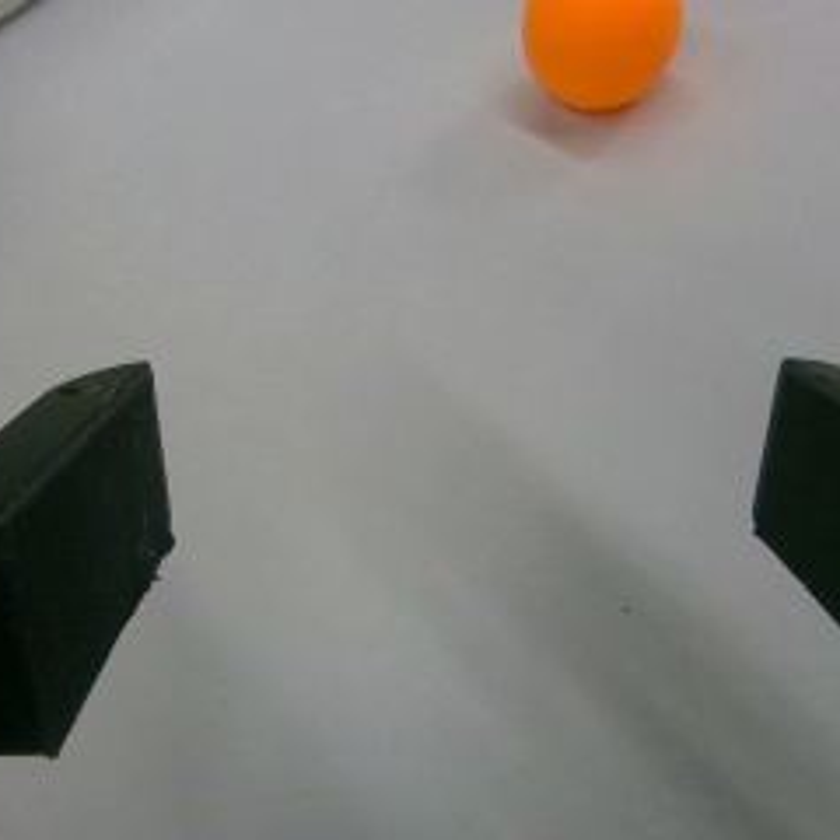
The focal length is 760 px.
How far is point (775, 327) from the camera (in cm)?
16.6
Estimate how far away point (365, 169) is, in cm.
21.7
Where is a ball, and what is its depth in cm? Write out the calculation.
Location: (603, 50)
Endpoints: (526, 57), (673, 57)
Size in pixels = 673 - 526 = 147 px
Actual size ~ 3.6 cm
Distance = focal length * actual size / size in pixels = 760 * 3.6 / 147 = 18.6 cm
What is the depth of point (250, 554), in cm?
16.4
